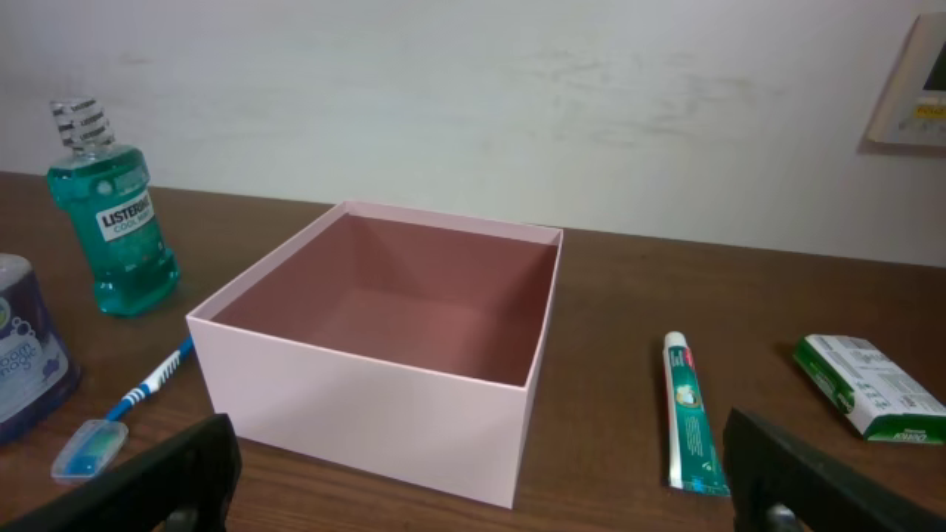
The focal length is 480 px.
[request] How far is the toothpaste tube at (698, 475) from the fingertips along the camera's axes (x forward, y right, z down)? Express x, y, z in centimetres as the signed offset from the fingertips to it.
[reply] (18.9, 13.7, 9.1)
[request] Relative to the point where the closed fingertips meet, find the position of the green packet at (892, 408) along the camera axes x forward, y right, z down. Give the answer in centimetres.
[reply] (22.0, 28.1, 6.1)
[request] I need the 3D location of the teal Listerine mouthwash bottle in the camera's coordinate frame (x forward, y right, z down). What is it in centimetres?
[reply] (36.3, -28.4, -6.6)
